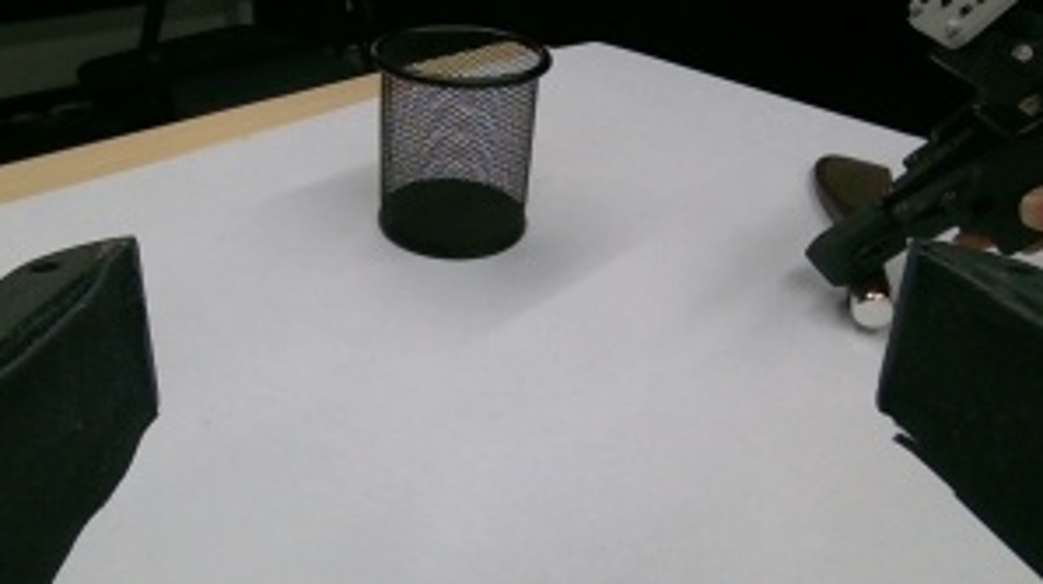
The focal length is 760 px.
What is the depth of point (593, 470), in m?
0.282
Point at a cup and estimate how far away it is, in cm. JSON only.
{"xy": [446, 176], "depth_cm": 37.5}
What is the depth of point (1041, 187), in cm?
31.1
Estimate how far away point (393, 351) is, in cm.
33.5
